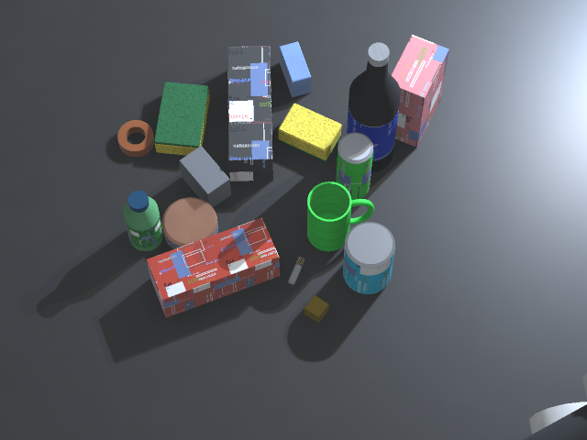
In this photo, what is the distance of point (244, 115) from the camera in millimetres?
2312

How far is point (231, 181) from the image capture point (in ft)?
7.685

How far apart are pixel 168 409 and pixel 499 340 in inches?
19.83

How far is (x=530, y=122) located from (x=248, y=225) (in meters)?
0.503

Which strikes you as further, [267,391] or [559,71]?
[559,71]

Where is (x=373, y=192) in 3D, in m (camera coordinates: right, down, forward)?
(0.126, -0.044, 2.335)

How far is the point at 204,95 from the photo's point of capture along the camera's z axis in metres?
2.368

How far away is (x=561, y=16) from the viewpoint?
2.473m

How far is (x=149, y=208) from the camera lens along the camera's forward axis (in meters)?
2.203

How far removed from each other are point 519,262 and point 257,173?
428mm

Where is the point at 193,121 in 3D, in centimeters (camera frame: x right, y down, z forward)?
(-15.8, -15.5, 234.8)

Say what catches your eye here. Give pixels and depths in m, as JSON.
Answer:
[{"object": "sponge", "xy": [182, 118], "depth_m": 2.350}, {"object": "box", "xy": [214, 267], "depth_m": 2.203}]

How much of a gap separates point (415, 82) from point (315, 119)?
19.1 cm

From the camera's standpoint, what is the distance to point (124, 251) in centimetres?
229.3

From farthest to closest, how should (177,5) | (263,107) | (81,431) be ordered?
(177,5) > (263,107) > (81,431)

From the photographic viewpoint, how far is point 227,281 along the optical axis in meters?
2.216

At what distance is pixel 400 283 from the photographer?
226.9 centimetres
